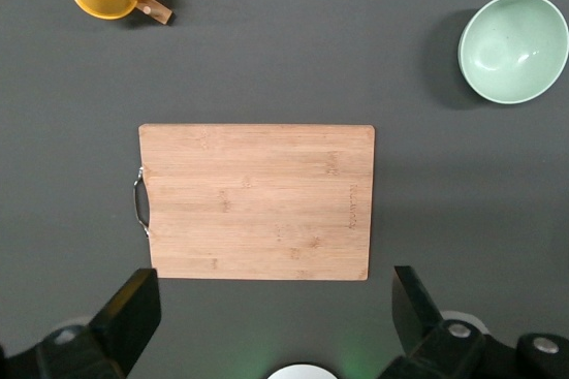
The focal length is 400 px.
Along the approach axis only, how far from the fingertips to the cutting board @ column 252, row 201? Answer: 42.1cm along the approach axis.
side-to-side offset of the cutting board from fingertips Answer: My estimate is 6.4cm to the left.
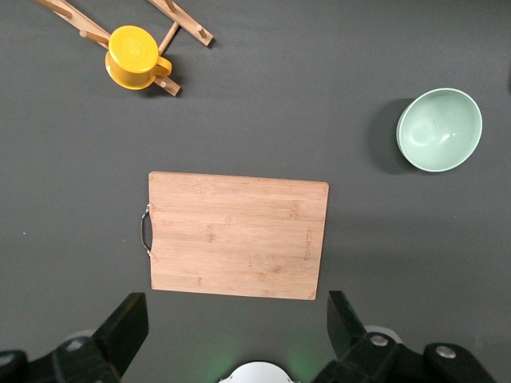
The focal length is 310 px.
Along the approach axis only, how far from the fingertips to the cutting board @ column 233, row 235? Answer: 42.8cm along the approach axis.
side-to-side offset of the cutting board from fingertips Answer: My estimate is 3.7cm to the left.
